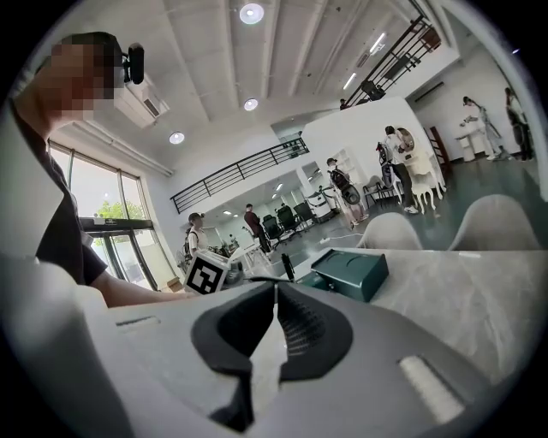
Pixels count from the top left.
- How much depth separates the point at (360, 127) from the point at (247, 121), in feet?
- 7.3 feet behind.
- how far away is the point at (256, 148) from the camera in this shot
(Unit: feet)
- Close to 16.3 feet.
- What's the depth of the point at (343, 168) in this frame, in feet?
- Depth: 12.2 feet.
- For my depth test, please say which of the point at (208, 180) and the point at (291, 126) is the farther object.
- Probably the point at (291, 126).
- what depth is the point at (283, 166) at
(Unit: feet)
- Somewhere near 16.5 feet.
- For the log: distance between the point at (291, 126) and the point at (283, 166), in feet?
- approx 8.5 feet
